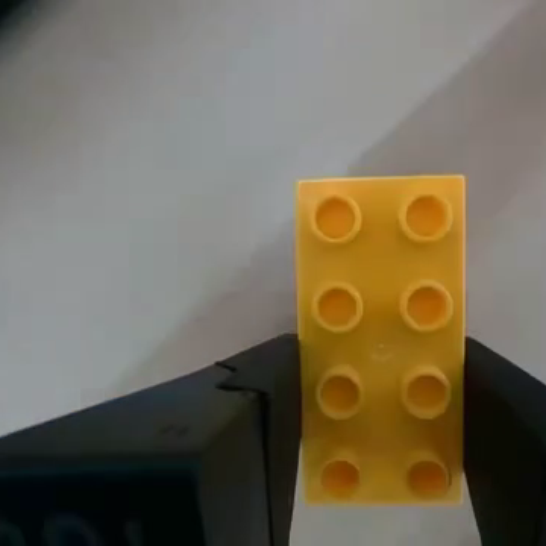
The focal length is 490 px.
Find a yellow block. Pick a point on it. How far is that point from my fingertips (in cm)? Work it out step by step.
Where the fingertips would meet: at (373, 363), depth ≈ 11.0 cm
Yellow block: at (378, 225), depth ≈ 9.6 cm
Ahead = object depth - fingertip depth = 9.6 - 11.0 = -1.4 cm
Right of the fingertips ≈ 0.0 cm
Down from the fingertips ≈ -2.9 cm
Straight-line distance = √(ahead² + right² + down²) = √((-1.4)² + 0.0² + (-2.9)²) = 3.2 cm
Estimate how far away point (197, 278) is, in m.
0.15
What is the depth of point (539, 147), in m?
0.15
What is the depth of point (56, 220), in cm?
15.2
